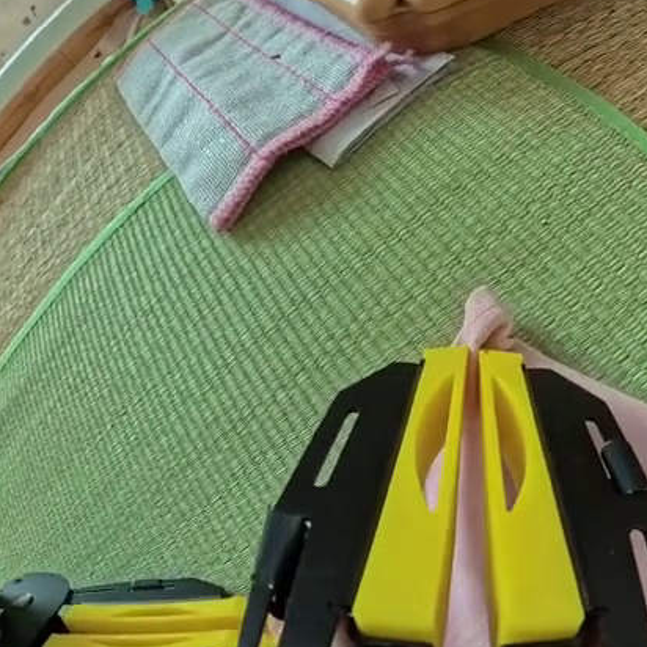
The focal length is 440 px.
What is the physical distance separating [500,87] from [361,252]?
124 millimetres

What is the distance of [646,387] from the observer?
13.8 cm

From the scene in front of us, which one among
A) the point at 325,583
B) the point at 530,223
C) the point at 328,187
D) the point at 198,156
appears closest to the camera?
the point at 325,583

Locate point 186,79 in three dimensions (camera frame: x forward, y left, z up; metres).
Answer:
(0.325, 0.120, 0.190)

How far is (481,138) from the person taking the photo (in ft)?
0.68

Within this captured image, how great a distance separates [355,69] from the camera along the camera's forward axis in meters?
0.24

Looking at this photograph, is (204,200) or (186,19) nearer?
(204,200)

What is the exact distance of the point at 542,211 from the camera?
182 millimetres

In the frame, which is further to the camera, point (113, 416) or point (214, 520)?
point (113, 416)

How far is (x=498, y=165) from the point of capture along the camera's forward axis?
19.9 centimetres

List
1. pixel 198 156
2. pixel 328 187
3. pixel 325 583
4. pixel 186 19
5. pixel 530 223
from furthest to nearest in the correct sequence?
pixel 186 19, pixel 198 156, pixel 328 187, pixel 530 223, pixel 325 583

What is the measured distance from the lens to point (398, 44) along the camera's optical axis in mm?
233

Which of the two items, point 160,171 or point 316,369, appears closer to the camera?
point 316,369

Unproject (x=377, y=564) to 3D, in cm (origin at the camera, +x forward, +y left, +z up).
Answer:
(6.4, -0.7, -3.8)

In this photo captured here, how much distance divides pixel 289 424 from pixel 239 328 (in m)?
0.06

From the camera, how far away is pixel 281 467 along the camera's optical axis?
200 millimetres

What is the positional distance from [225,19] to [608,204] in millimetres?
352

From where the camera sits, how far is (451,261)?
194 millimetres

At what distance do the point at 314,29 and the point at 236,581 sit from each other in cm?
33.9

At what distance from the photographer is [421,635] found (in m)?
0.05

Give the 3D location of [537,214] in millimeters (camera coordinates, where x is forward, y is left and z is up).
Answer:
(182, -96, 53)

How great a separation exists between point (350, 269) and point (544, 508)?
16.4 cm

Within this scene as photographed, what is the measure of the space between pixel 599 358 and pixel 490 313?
1.94 inches
